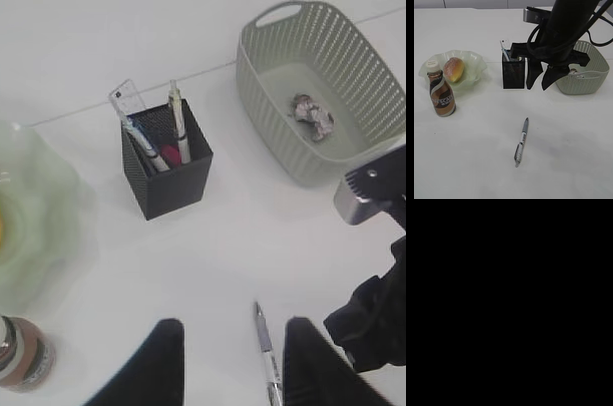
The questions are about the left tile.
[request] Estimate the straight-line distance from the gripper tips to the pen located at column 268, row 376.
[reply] 422 mm.
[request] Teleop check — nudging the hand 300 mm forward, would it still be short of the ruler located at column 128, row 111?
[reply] Yes.
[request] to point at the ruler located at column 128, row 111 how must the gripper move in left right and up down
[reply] 102 mm to the left, 2 mm up.
